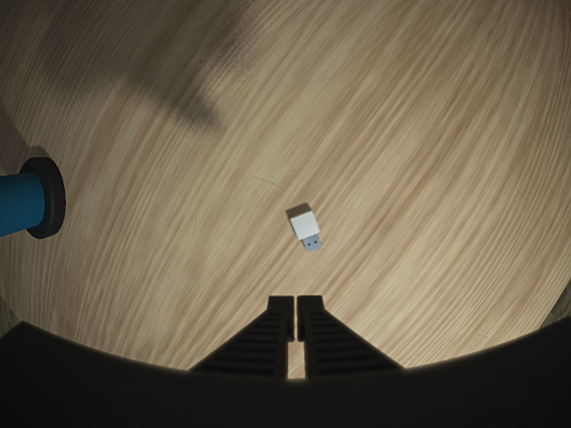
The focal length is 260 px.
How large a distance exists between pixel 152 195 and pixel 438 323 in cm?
28.9

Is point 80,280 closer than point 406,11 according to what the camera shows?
No

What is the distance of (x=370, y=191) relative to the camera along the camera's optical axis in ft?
0.629

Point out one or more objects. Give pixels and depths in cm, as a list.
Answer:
- plug (307, 230): 19.2 cm

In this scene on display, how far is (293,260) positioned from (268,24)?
0.194 m

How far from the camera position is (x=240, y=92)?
0.602 feet

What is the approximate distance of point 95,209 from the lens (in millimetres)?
207

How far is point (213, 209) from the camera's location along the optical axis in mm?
200

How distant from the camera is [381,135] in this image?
184 millimetres

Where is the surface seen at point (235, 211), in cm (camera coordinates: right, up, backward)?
(-3.8, 0.2, -20.0)

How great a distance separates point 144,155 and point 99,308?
18.0cm

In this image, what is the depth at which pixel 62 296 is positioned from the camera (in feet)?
0.753

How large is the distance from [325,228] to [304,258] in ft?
0.094

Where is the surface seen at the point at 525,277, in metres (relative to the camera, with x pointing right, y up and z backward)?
(0.268, -0.072, -0.197)

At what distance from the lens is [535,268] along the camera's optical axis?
195 mm

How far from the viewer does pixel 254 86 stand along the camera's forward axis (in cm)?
18.2

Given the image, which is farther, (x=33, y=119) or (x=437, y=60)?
(x=33, y=119)
